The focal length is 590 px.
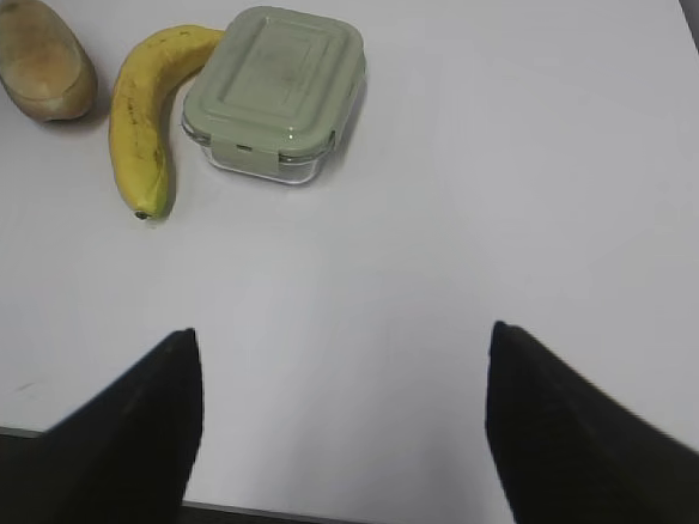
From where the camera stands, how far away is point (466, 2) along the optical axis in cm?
56.8

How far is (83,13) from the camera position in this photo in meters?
0.524

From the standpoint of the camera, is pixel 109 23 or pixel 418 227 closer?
pixel 418 227

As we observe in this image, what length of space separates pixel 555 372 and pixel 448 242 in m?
0.320

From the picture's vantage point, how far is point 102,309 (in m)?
0.370

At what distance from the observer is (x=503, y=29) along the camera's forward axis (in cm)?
54.9

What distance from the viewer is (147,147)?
400mm

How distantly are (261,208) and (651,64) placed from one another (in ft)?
1.260

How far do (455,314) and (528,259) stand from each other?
0.072 m

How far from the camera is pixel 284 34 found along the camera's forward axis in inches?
17.08

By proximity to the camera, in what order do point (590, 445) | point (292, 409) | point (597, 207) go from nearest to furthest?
point (590, 445)
point (292, 409)
point (597, 207)

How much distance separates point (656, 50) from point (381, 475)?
466 millimetres

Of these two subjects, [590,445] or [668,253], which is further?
[668,253]

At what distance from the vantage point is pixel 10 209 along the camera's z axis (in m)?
0.406

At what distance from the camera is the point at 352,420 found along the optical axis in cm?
34.4

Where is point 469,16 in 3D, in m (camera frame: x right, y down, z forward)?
(0.115, -0.234, 0.556)

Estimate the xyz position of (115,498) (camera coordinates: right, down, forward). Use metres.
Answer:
(-0.031, 0.031, 0.079)

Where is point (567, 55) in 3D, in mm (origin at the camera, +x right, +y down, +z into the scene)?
(199, -188, 533)

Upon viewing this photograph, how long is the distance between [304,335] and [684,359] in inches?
9.51

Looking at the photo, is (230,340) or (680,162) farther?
(680,162)

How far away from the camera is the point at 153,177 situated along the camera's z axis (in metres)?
0.392

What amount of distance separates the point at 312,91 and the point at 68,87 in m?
0.168

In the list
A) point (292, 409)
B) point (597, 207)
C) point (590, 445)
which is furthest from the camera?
point (597, 207)
